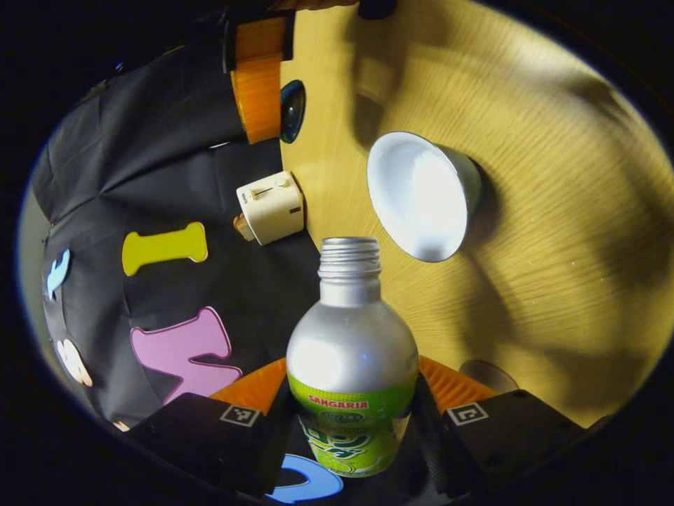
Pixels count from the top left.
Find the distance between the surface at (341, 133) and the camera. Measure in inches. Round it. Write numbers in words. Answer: Nine inches
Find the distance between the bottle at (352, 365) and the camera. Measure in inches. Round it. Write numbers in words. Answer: Three inches
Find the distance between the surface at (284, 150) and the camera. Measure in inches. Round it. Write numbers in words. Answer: Twenty-one inches
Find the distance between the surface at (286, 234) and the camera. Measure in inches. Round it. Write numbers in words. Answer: Twenty-five inches
